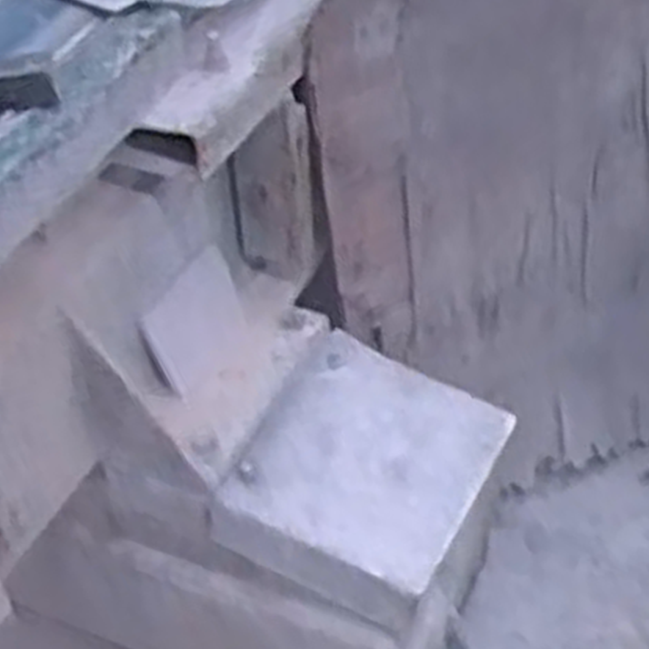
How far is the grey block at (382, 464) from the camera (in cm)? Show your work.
Edge pixels: (255, 431), (481, 541)
Actual span ≈ 25.4 cm
Span in the image = √((481 - 255)² + (541 - 431)²) = 251 px
Focal length ≈ 1180 px
Distance = focal length · actual span / span in the image = 1180 · 25.4 / 251 = 119.4 cm
